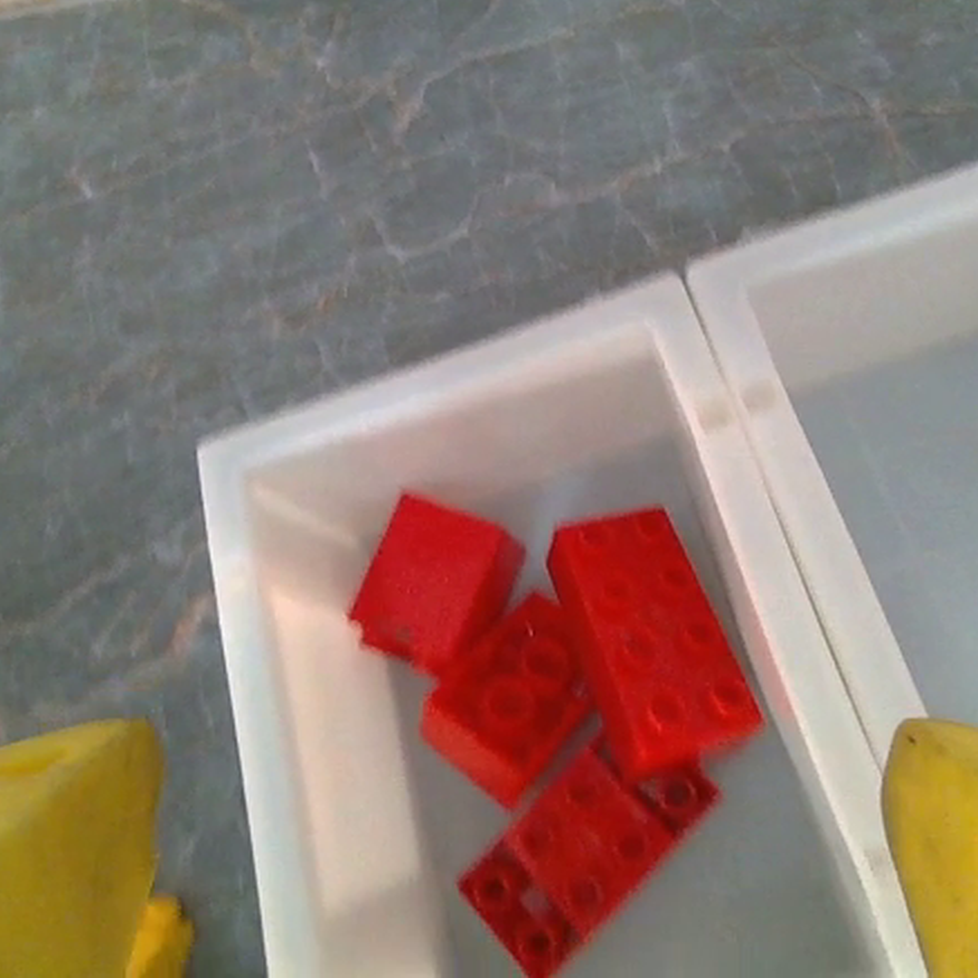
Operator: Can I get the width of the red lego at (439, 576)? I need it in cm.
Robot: 3.6 cm
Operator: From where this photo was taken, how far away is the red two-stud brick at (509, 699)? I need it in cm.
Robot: Around 22.5 cm.
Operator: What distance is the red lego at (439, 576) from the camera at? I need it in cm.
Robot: It's about 22.9 cm away.
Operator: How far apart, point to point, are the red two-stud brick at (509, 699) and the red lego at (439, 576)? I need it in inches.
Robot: Looks like 1.4 in.
